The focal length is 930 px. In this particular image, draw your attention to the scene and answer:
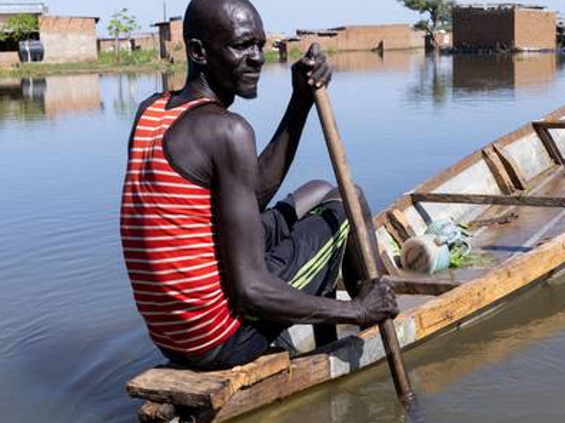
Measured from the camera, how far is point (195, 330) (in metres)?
3.07

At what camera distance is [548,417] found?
3486mm

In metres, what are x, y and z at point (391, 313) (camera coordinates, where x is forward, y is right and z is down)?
(3.30, 0.39, 0.36)

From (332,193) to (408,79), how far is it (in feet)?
68.4

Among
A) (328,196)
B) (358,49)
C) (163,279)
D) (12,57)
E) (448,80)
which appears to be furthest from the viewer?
(358,49)

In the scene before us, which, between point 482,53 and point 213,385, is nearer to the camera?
point 213,385

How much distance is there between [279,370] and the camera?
328 cm

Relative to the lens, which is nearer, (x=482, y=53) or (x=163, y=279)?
(x=163, y=279)

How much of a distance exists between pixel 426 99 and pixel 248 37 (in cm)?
1453

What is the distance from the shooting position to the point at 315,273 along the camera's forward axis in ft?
10.9

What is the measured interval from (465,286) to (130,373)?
1506mm

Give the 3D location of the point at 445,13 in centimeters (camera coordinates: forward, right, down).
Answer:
(6121, 1086, -1319)

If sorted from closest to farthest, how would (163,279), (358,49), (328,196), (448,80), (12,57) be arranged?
(163,279), (328,196), (448,80), (12,57), (358,49)

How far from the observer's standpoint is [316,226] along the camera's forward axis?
3382 millimetres

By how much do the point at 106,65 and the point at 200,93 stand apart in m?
34.5

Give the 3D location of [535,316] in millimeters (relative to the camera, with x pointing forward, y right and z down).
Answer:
(4646, 1277, 530)

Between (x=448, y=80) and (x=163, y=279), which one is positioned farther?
(x=448, y=80)

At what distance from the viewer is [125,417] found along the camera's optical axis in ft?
12.0

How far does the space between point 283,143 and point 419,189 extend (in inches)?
103

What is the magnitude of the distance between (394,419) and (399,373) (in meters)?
0.18

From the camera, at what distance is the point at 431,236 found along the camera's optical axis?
206 inches

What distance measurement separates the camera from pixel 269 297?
296 centimetres

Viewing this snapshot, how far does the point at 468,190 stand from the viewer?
6.44 m
